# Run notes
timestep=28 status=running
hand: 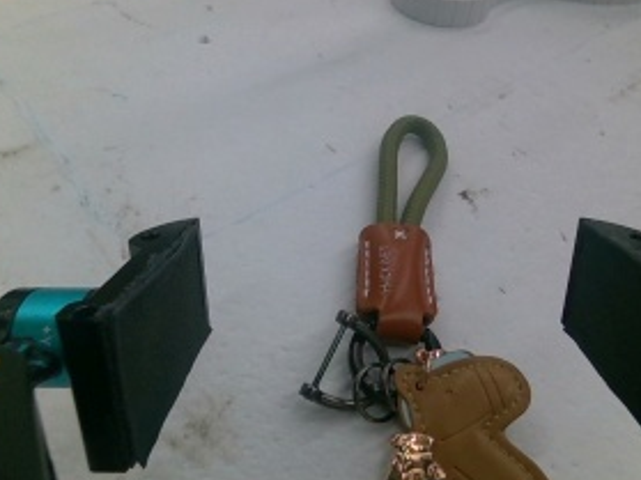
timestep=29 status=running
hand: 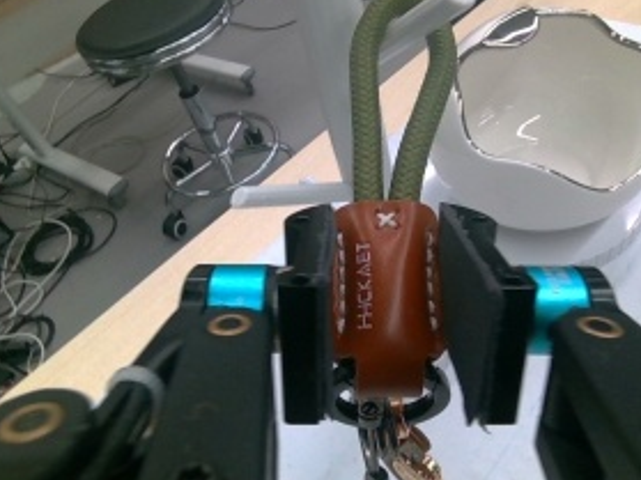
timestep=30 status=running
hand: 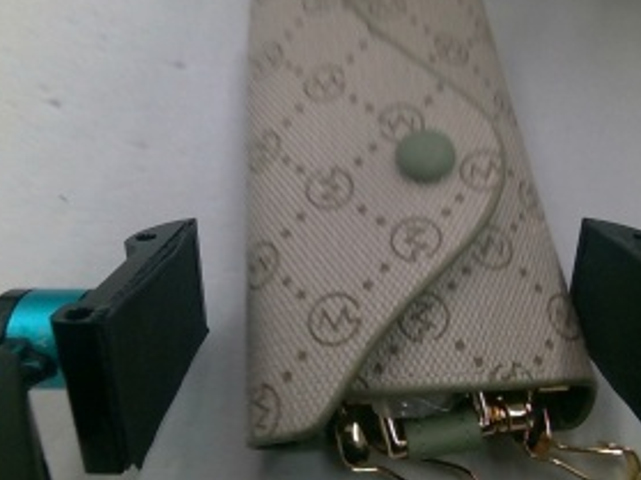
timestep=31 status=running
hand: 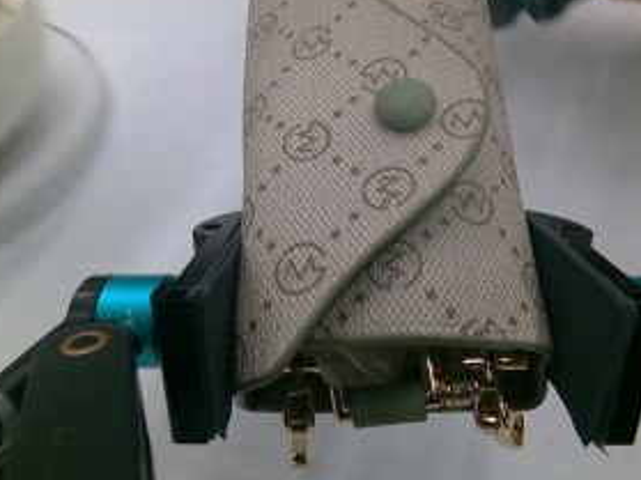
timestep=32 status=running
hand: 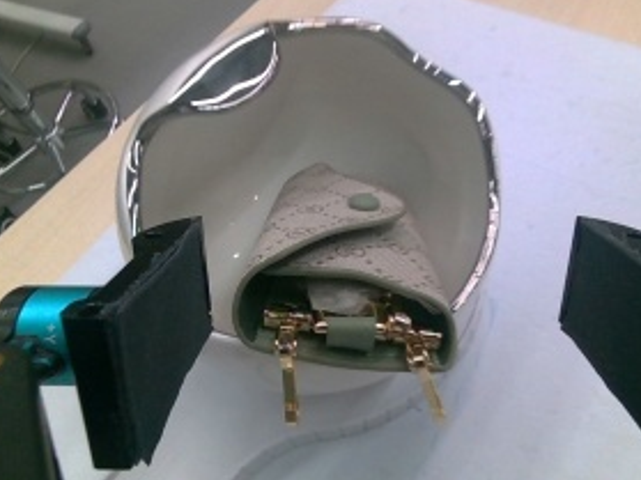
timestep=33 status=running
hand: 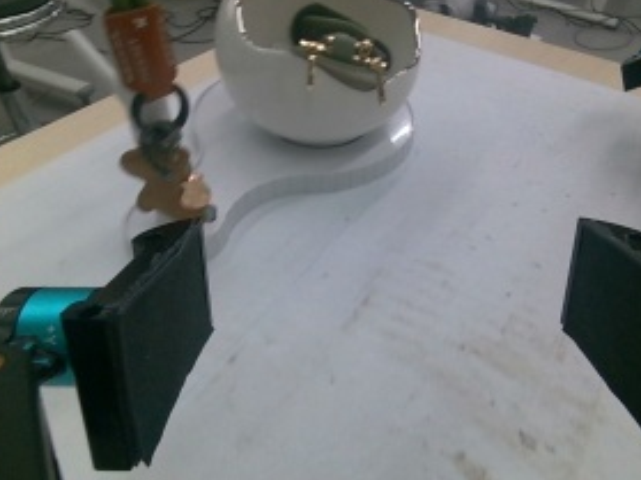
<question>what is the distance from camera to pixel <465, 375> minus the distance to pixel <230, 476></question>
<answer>3.7 centimetres</answer>
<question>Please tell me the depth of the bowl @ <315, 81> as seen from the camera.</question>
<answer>28.4 centimetres</answer>
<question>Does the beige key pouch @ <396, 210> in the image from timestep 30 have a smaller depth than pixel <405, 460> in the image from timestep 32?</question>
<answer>yes</answer>
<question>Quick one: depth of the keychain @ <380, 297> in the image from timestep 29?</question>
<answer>9.8 centimetres</answer>
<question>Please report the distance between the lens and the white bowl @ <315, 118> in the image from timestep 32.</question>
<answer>18.9 centimetres</answer>
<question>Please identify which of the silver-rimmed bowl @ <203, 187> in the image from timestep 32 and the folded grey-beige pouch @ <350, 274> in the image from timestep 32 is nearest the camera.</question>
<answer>the folded grey-beige pouch</answer>
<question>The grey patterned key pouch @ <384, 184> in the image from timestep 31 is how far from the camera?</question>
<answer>9.0 centimetres</answer>
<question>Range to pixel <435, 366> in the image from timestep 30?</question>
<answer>9.2 centimetres</answer>
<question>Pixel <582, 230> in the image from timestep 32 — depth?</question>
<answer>9.8 centimetres</answer>
